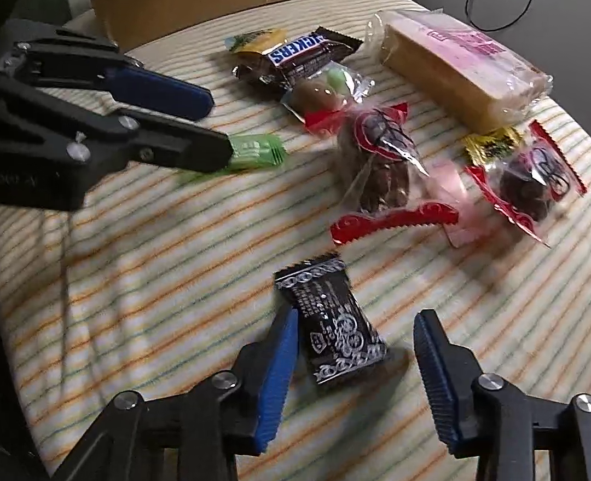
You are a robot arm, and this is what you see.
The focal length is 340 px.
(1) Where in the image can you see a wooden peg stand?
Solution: not found
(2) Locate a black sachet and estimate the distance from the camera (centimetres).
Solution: 335,327, 11.7 cm
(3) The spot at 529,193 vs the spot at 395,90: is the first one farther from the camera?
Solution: no
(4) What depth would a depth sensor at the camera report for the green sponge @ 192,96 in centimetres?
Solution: not in the image
